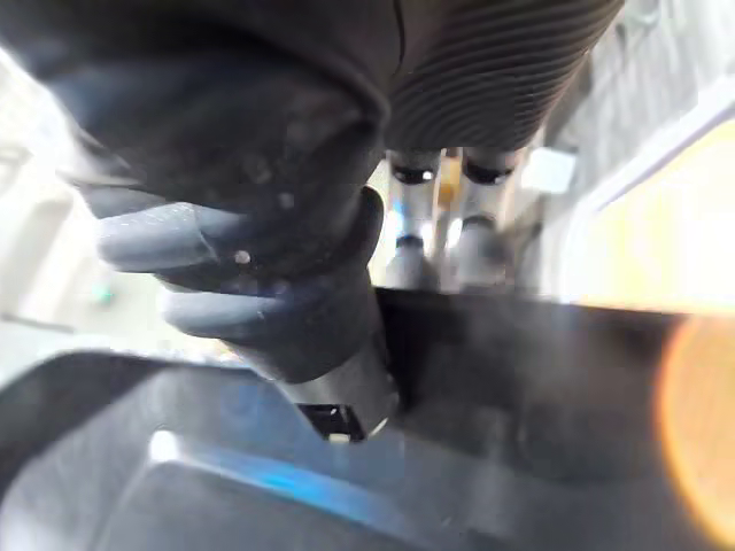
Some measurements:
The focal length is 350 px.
pixel x=415, y=56 camera distance (millimetres): 66
viewer distance to pixel x=659, y=426 (millimetres): 111
pixel x=515, y=38 or pixel x=433, y=490 in front: pixel x=515, y=38
pixel x=625, y=532 camera range (millimetres): 105
pixel x=138, y=224 distance from lens (millimetres): 60
distance between pixel x=515, y=38 and pixel x=625, y=532 (millimetres): 139
pixel x=171, y=444 z-depth (millimetres): 175
